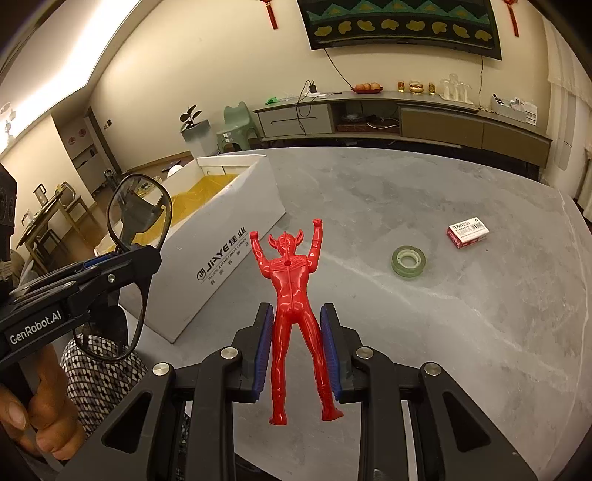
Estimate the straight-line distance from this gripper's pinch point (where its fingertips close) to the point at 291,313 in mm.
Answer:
12

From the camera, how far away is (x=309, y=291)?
0.295 meters

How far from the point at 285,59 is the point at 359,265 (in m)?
1.965

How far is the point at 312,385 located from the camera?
210 mm

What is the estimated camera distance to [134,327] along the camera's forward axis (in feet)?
1.032

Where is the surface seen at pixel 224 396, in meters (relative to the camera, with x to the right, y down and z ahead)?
(-0.022, 0.045, 0.058)

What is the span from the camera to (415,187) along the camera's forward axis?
400 mm

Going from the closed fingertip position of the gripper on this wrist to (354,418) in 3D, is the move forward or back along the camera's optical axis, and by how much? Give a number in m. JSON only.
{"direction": "forward", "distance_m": 0.045}

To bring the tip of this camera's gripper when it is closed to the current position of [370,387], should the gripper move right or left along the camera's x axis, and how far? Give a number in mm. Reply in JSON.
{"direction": "right", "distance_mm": 23}

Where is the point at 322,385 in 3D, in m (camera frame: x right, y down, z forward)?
(0.014, 0.070, 0.104)

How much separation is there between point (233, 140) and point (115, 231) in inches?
81.07

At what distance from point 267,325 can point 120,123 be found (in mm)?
4820

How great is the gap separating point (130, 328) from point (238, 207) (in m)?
0.296

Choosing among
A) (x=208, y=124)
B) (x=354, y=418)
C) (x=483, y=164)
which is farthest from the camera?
(x=208, y=124)

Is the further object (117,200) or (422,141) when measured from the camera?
(422,141)

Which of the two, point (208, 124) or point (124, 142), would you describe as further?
point (124, 142)

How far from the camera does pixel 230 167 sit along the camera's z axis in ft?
1.348

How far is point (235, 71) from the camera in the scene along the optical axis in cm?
161.7

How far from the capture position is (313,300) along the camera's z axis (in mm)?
285

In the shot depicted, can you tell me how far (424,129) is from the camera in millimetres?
1134

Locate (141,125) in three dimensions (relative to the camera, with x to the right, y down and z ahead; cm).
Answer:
(-248.0, -202.3, 263.7)

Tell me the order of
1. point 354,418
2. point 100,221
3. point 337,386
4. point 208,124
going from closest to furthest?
point 337,386
point 354,418
point 208,124
point 100,221

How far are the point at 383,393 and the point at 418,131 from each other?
1.576 meters

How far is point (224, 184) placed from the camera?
46.5 centimetres

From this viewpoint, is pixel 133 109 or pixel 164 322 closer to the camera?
pixel 164 322

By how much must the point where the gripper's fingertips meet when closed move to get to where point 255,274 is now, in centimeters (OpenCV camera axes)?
(-6.2, -0.1, 21.1)

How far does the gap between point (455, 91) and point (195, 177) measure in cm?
165.3
